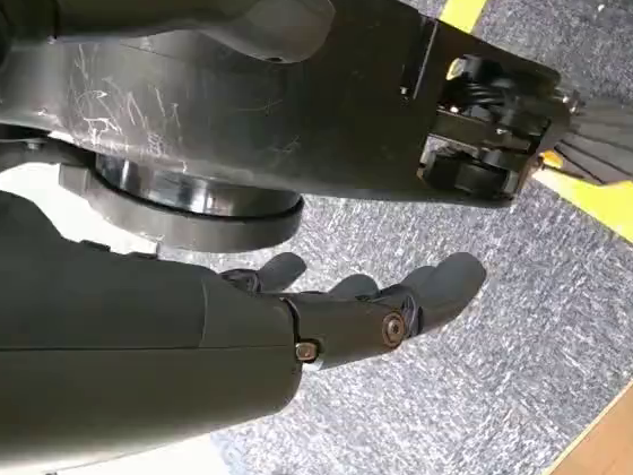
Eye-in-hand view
- Depth estimate for the spot at pixel (548, 265), please. No need to be exact.
- 72 cm
- what is distance between the spot at pixel (60, 146) and the spot at pixel (548, 265)
No need to be exact.
- 67 cm
- Guess how far the spot at pixel (547, 318) is from the lens. No need to be exact.
- 74 cm
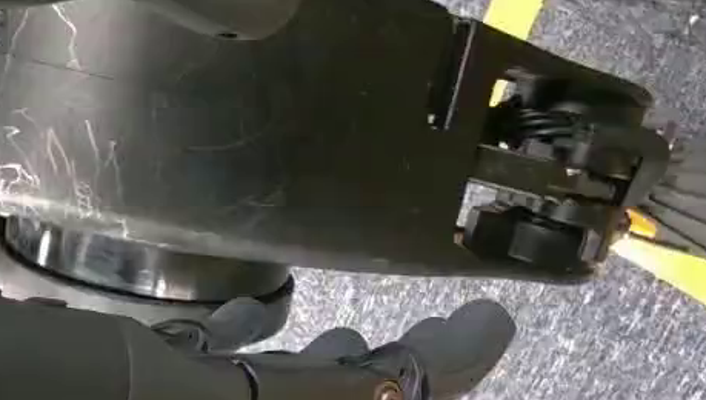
- Depth estimate for the spot at pixel (376, 76), please. No need to be exact.
- 24 cm
- what is distance between the spot at pixel (671, 350) and the spot at pixel (685, 30)
No need to be exact.
- 33 cm
- Guess how far the spot at pixel (692, 242) is from the lens. No need to be exact.
- 65 cm
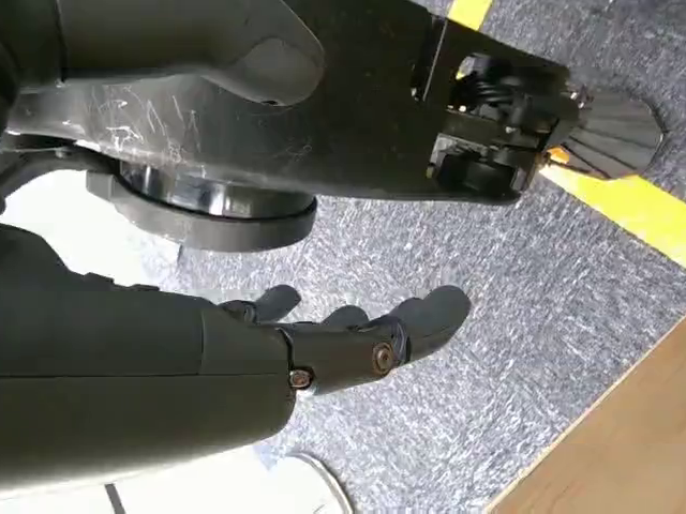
- Depth estimate for the spot at pixel (651, 157), please. No need to be exact.
- 60 cm
- what is distance between the spot at pixel (654, 462) and the spot at pixel (613, 238)
No need to be exact.
- 53 cm
- Guess how far the spot at pixel (525, 439) is from the lens. No need to be exact.
- 83 cm
